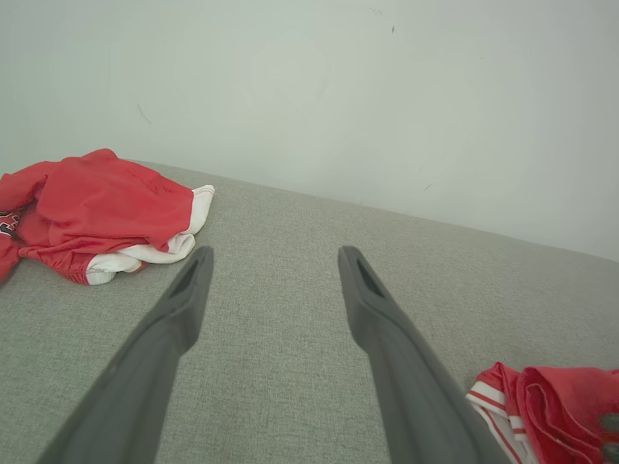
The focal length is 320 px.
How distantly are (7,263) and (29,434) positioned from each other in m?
0.138

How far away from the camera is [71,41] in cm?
44.7

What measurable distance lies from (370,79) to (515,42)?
9.12 inches

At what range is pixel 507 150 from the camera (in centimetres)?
61.7

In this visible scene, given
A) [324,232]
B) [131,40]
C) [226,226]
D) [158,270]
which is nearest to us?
[158,270]

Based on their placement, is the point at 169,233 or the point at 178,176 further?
the point at 178,176

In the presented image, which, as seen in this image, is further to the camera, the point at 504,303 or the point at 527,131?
the point at 527,131

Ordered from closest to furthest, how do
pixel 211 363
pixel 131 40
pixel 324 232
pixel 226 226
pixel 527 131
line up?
pixel 211 363 < pixel 226 226 < pixel 324 232 < pixel 131 40 < pixel 527 131

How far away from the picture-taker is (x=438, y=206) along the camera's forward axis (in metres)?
0.676

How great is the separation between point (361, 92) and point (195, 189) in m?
0.335

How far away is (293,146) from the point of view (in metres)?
0.578

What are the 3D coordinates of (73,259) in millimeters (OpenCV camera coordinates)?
(-184, 22, 223)

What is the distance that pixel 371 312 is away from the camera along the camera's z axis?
3.15 inches

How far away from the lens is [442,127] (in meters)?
0.582

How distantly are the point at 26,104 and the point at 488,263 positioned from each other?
798mm

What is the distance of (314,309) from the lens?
276 mm

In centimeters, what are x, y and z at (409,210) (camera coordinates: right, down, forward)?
(20.4, -4.6, 67.7)

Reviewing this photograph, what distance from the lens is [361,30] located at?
483 mm

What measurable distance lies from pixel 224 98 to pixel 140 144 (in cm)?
18.6

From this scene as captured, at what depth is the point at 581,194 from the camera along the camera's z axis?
26.86 inches

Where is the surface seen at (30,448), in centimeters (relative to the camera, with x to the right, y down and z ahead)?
(-15.4, 12.2, 15.2)

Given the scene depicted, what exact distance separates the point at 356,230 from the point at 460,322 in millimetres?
151

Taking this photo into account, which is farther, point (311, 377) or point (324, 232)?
point (324, 232)
